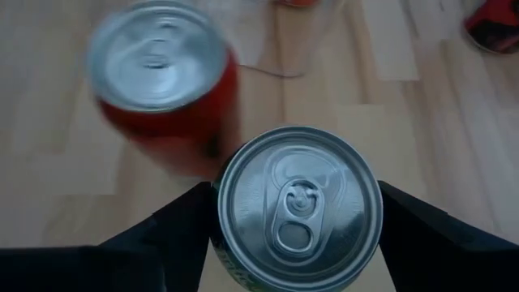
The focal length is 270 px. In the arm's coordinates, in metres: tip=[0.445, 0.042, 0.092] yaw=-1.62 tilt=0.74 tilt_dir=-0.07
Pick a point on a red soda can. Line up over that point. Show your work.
Red soda can: pixel (492, 23)
Going straight down, the gripper lands at: (288, 193)
Gap right in the image ≈ 0.208 m
Gap up in the image ≈ 0.180 m
Image right, in the arm's axes = (cos(yaw), sin(yaw)) = (cos(-1.62), sin(-1.62)) = (-0.049, -0.999)
Image up, in the arm's axes = (-sin(yaw), cos(yaw)) = (0.999, -0.049)
Move = gap right * image right + gap up * image up = 0.208 * (-0.049, -0.999) + 0.180 * (0.999, -0.049) = (0.170, -0.217) m
Target = tip + move = (0.445, 0.042) + (0.170, -0.217) = (0.615, -0.175) m
Length of the move = sqrt(0.170^2 + (-0.217)^2) = 0.276 m
Lined up before the move (within 0.02 m)? 0.276 >= 0.02, so no
